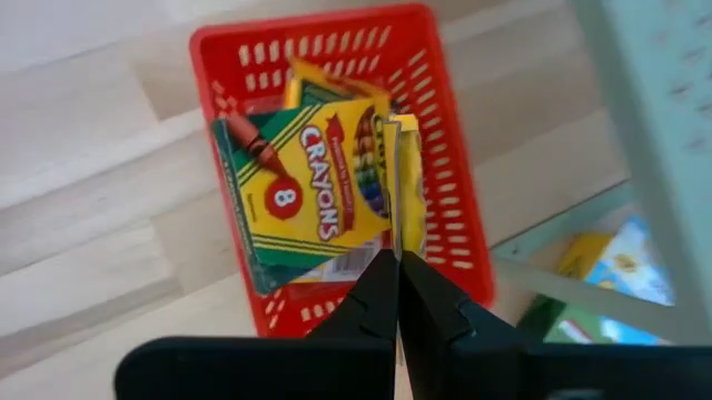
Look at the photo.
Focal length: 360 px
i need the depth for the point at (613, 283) It's 22.6 cm away.
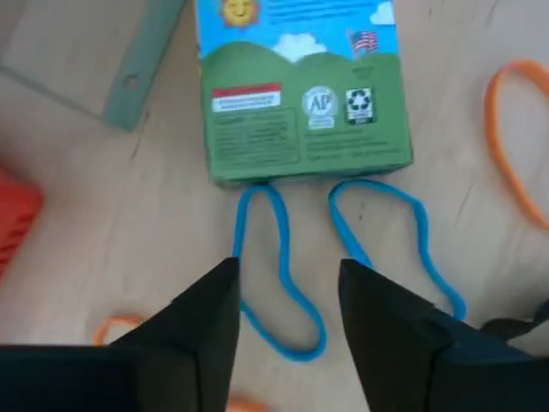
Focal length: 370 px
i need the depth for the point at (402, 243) It's 15.8 cm away.
